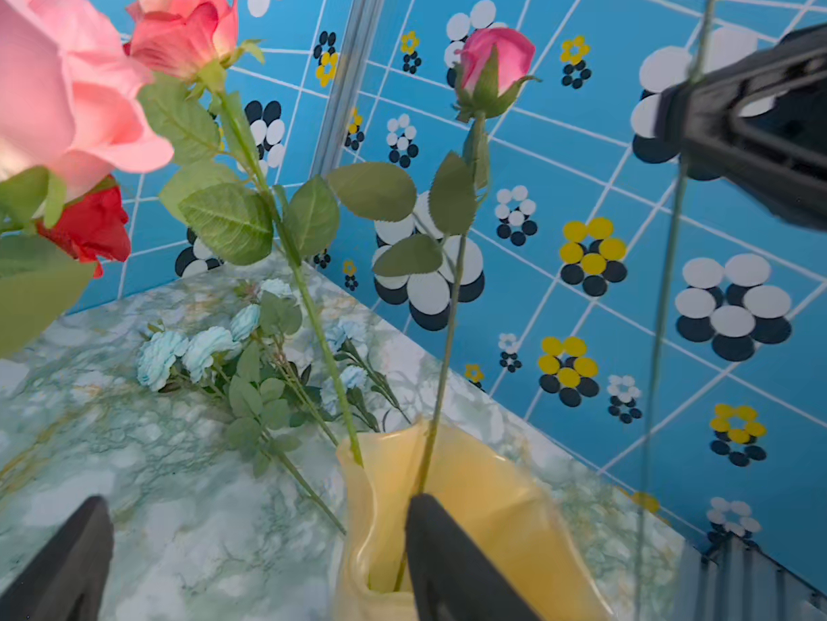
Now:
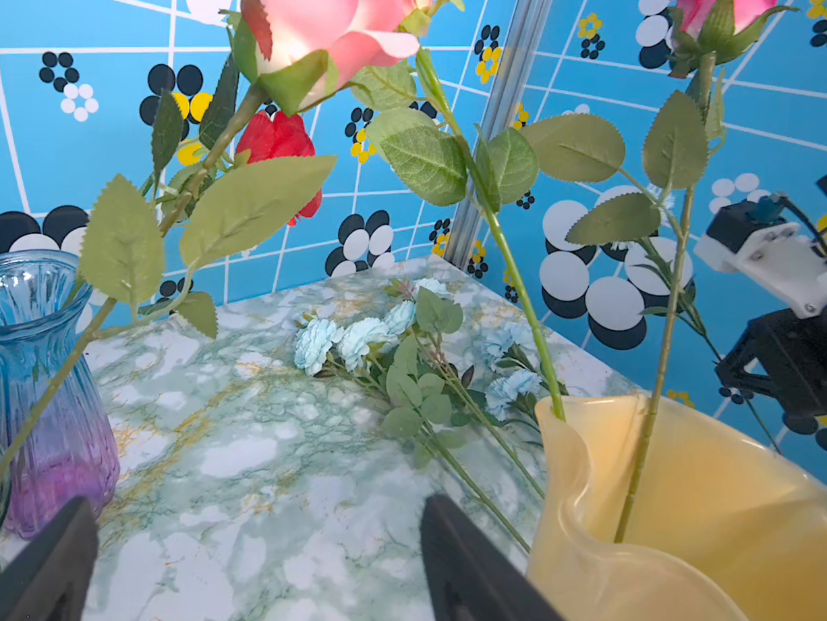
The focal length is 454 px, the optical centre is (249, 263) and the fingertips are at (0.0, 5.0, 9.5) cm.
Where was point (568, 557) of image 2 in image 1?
[354, 607]
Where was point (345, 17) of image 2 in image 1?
[64, 133]
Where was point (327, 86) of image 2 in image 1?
[55, 206]
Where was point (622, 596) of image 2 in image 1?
out of view
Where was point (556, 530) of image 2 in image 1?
[345, 580]
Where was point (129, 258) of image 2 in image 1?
out of view
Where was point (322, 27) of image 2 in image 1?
[38, 141]
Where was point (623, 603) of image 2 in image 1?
out of view
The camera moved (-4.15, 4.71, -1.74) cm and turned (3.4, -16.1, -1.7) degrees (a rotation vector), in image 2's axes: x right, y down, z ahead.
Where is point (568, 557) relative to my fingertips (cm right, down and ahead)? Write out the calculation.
In image 1: (354, 607)
Lens distortion: small
With the camera's turn undone = (354, 607) rotated by (-3.4, 16.1, 1.7) degrees = (499, 701)
Shift in y = 701 - 557 = 144 px
Pixels from centre = 701 - 263 = 438 px
Depth = (focal length * move down - pixels from centre * move ahead) / shift = (454 * 4.71 - 438 * (-1.74)) / 144 = (2138.34 - (-762.12)) / 144 = 2900.46 / 144 = 20.1 cm
Right of the camera ~ 14.1 cm
Down from the camera ~ 12.3 cm
From the fingertips = (right, down, depth) - fingertips = (14.1, 12.3, 20.1) - (0.0, 5.0, 9.5) = (14.1, 7.3, 10.6) cm
Between the fingers? no
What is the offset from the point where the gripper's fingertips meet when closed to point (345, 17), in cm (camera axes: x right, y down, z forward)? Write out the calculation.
In image 1: (64, 133)
Lens distortion: small
With the camera's turn undone = (64, 133) rotated by (-3.4, 16.1, 1.7) degrees = (205, 166)
Shift in y = 166 - 17 = 149 px
Pixels from centre = 166 - 263 = -97 px
Depth = (focal length * move down - pixels from centre * move ahead) / shift = (454 * 4.71 - (-97) * (-1.74)) / 149 = (2138.34 - 168.78) / 149 = 1969.56 / 149 = 13.2 cm
Right of the camera ~ 2.7 cm
Down from the camera ~ -6.7 cm
From the fingertips = (right, down, depth) - fingertips = (2.7, -6.7, 13.2) - (0.0, 5.0, 9.5) = (2.7, -11.7, 3.7) cm
Between the fingers? no
